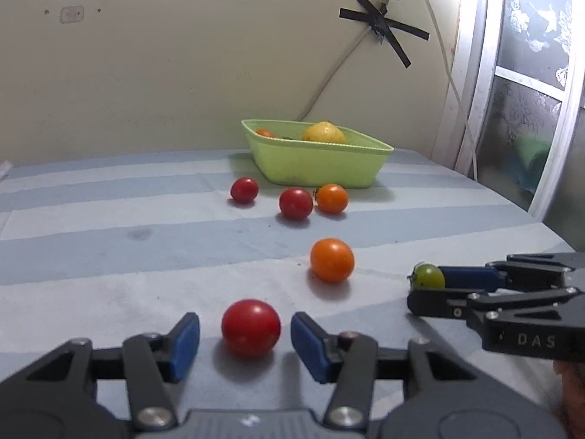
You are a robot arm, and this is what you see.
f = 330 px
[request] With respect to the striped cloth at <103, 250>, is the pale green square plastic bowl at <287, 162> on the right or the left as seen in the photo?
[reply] right
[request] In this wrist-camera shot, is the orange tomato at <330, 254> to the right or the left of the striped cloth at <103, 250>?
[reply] right
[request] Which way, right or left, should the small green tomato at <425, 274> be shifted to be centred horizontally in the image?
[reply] left
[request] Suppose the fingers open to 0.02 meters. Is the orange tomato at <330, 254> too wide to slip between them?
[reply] yes
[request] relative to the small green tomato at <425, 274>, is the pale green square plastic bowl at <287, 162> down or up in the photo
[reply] up
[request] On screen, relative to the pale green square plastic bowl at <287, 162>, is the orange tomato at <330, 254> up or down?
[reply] down
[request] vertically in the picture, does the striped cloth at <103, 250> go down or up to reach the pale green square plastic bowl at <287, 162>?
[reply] up
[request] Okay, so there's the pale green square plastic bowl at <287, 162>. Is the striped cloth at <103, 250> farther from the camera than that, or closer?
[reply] closer
